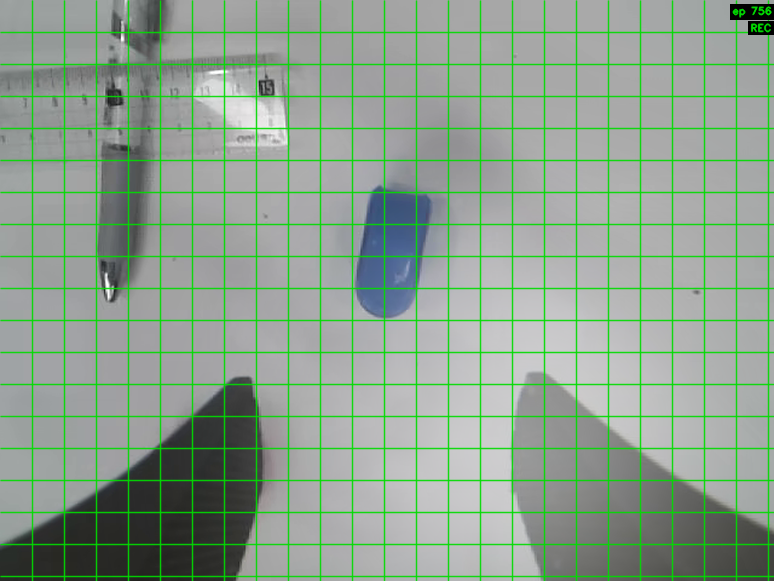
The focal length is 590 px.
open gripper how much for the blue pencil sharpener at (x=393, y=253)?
Around 0.019 meters
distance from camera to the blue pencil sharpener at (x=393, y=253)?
Around 0.177 meters
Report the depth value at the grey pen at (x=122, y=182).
Around 0.201 meters
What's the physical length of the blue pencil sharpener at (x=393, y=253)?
Around 0.040 meters
